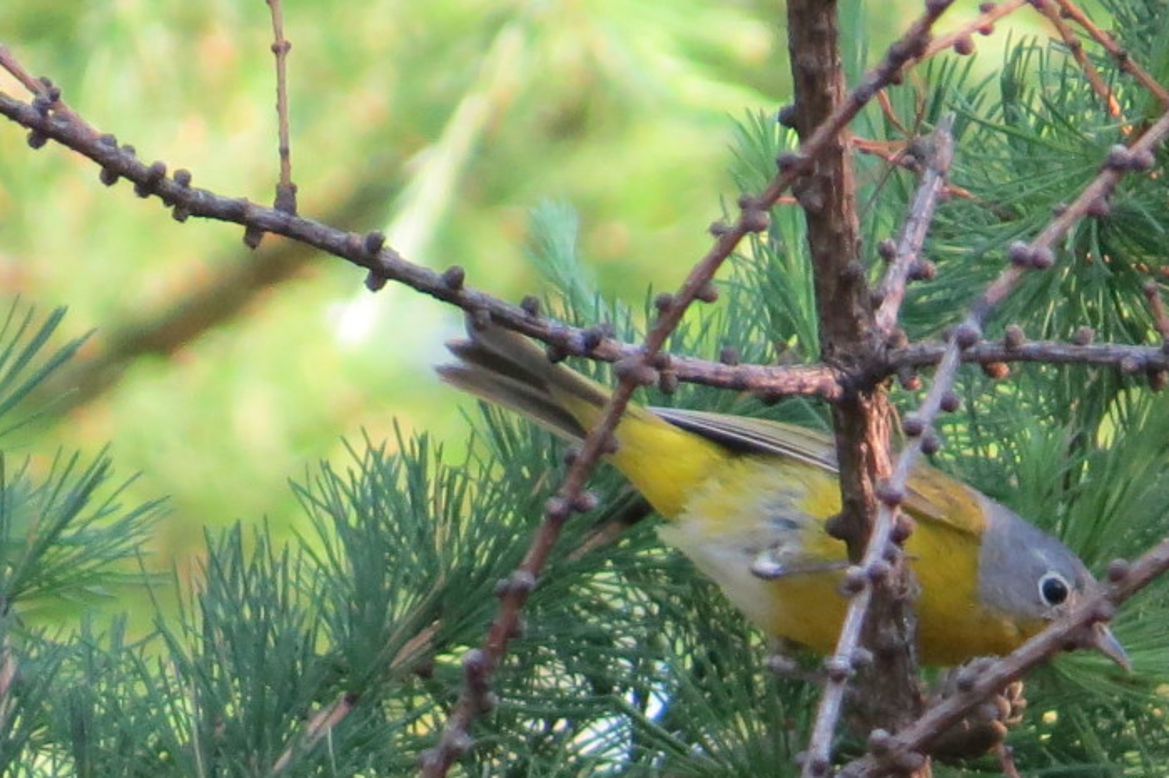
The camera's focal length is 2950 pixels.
Based on the photo, the length of the yellow bird located at (789,515) is estimated at 12.6 cm.
